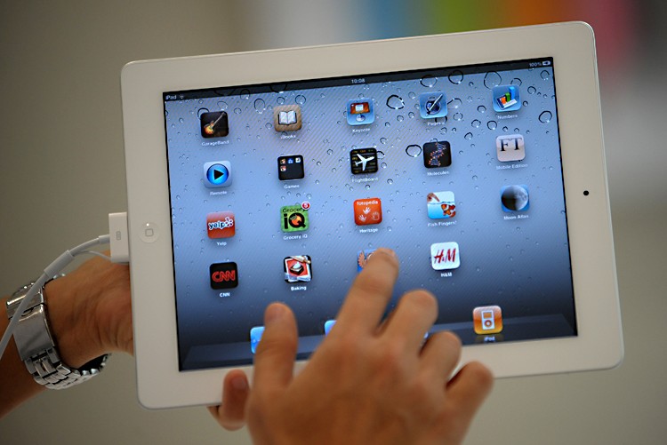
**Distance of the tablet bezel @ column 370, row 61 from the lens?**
Around 49.1 cm.

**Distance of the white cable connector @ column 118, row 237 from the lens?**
Around 50.1 cm.

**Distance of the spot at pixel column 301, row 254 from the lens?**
Around 48.6 cm.

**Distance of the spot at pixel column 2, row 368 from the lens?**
Around 55.1 cm.

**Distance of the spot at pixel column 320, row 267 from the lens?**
Around 48.6 cm.

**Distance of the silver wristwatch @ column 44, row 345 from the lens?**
Around 53.9 cm.

